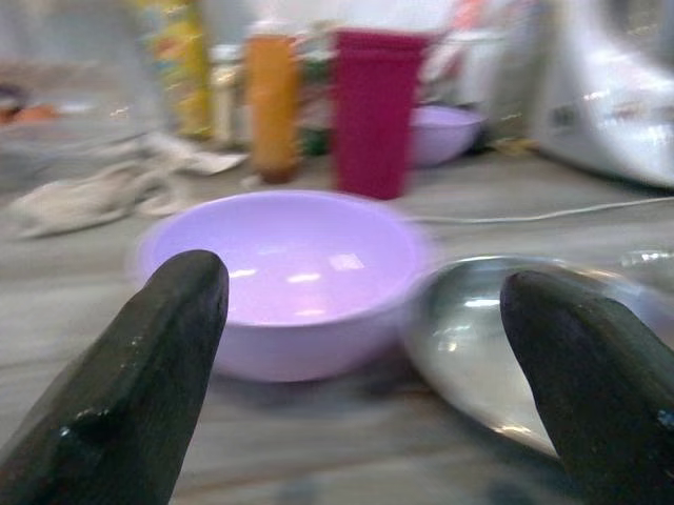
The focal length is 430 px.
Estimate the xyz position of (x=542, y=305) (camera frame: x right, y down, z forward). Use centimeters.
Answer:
(4.0, 1.1, 8.5)

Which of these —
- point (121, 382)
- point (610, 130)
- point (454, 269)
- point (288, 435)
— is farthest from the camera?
point (610, 130)

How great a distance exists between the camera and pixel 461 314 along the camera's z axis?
0.254m

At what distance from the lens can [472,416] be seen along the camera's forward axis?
17.2 centimetres

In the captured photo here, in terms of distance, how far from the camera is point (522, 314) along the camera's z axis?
0.303 feet

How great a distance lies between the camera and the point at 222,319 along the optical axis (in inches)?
3.92

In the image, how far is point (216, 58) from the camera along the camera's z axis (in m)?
0.565

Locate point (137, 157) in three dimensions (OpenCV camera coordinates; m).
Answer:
(-0.232, -0.106, 0.483)

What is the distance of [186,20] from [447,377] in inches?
22.16

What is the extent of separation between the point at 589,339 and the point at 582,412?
0.53 inches

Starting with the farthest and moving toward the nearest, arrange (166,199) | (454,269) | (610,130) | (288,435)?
(610,130), (166,199), (454,269), (288,435)

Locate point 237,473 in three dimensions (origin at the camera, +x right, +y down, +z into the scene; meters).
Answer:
(-0.043, 0.092, 0.175)

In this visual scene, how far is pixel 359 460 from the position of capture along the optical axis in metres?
0.182

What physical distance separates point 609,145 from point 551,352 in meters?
0.504

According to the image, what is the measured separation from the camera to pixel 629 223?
1.380 ft

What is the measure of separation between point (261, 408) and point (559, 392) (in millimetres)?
155

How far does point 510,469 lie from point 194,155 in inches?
19.27

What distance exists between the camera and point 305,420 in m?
0.199

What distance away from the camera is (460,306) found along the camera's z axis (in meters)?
0.257

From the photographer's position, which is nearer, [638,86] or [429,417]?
[429,417]

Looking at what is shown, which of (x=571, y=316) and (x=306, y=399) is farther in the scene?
(x=306, y=399)

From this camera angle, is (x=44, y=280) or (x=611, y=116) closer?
(x=44, y=280)
